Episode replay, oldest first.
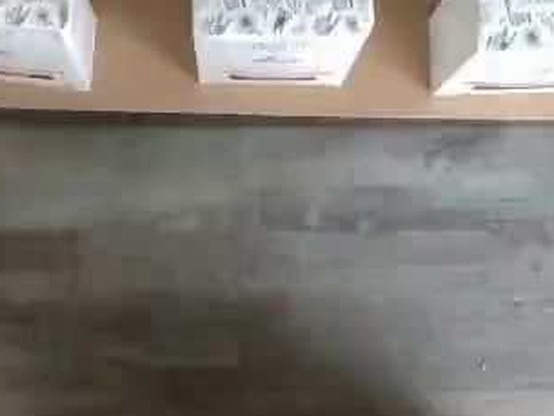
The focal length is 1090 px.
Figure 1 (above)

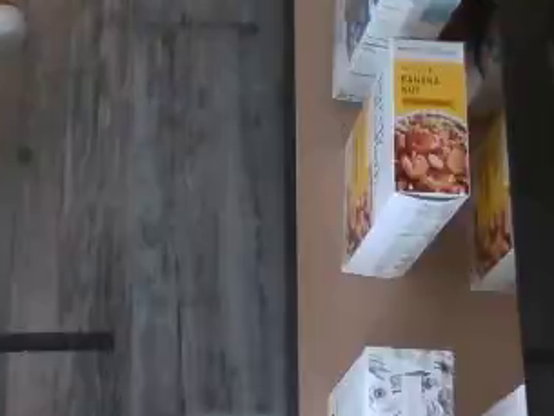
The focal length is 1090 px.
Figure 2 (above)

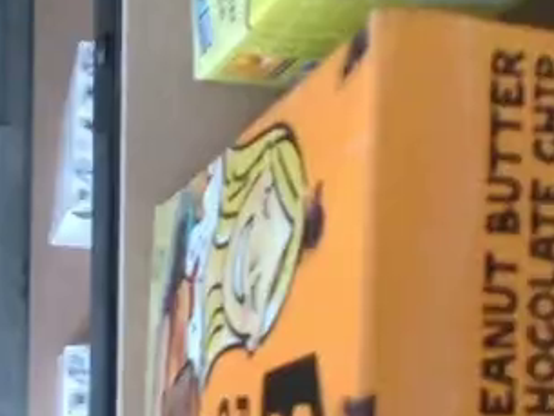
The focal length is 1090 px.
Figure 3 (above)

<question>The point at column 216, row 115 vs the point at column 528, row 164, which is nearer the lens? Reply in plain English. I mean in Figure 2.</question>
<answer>Comparing the point at column 216, row 115 and the point at column 528, row 164, the smaller distance from the camera belongs to the point at column 528, row 164.</answer>
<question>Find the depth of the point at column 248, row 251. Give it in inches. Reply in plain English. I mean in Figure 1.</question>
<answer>In camera coordinates, the point at column 248, row 251 has a depth of 40.3 inches.</answer>
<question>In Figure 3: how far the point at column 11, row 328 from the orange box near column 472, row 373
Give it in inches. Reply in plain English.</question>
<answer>The distance from the point at column 11, row 328 to the orange box near column 472, row 373 is 35.3 inches.</answer>
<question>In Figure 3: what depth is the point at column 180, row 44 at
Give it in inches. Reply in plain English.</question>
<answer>Along the camera's viewing axis, the point at column 180, row 44 is 11.2 inches out.</answer>
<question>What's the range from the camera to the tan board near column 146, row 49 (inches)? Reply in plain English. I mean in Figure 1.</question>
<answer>The tan board near column 146, row 49 sits 37.7 inches from the camera.</answer>
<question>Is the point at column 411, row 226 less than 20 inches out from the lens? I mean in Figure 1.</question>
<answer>no</answer>
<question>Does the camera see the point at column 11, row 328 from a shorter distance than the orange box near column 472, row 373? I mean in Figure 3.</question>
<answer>no</answer>
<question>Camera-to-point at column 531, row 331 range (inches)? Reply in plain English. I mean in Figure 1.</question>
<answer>Judging by eye, the point at column 531, row 331 is 40.5 inches from the camera.</answer>
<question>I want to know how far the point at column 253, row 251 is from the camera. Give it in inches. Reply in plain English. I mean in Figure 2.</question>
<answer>The camera sees the point at column 253, row 251 at a depth of 51.8 inches.</answer>
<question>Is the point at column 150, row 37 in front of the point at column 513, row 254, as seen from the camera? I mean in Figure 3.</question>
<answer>no</answer>
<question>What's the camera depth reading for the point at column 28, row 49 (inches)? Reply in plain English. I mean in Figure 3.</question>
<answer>In camera coordinates, the point at column 28, row 49 has a depth of 40.4 inches.</answer>
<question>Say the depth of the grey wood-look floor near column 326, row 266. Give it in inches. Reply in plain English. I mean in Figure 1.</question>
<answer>The camera sees the grey wood-look floor near column 326, row 266 at a depth of 40.4 inches.</answer>
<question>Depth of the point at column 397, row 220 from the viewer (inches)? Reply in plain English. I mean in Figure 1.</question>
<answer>The distance from the camera to the point at column 397, row 220 is 40.6 inches.</answer>
